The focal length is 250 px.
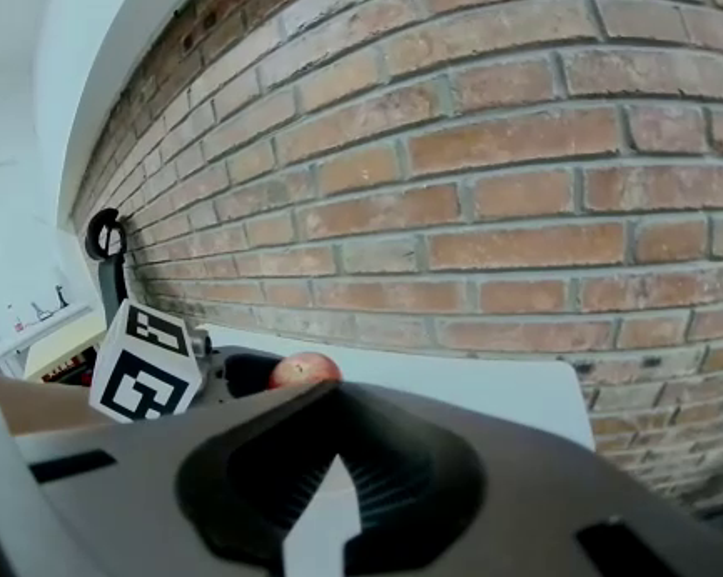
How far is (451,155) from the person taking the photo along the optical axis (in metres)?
0.239

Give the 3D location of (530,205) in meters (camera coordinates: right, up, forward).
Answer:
(0.177, 0.083, 0.228)

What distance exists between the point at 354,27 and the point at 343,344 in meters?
0.456

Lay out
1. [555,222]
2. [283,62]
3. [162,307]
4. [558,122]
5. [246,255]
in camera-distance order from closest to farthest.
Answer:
[558,122] → [555,222] → [283,62] → [246,255] → [162,307]

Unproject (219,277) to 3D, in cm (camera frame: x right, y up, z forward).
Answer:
(-31.3, 2.0, 51.1)

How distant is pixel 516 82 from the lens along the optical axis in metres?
0.178

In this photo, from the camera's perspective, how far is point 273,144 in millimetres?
318

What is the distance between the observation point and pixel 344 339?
42.3cm

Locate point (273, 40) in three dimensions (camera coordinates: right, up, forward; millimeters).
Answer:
(-121, 340, 242)

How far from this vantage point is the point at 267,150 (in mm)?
326

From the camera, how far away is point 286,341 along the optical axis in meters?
0.482

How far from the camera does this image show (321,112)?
271 mm

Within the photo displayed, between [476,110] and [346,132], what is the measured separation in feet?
0.495

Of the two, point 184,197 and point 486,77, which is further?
point 184,197

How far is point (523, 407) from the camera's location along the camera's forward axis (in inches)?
9.68

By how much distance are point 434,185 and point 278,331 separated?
0.395 meters

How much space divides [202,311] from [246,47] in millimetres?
607

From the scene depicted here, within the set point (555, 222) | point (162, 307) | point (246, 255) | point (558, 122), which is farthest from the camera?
point (162, 307)

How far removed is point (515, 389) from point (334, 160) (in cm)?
35.8

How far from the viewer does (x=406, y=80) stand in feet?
0.716

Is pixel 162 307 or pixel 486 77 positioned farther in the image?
pixel 162 307

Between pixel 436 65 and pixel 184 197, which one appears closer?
pixel 436 65

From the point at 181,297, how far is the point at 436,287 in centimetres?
70.5
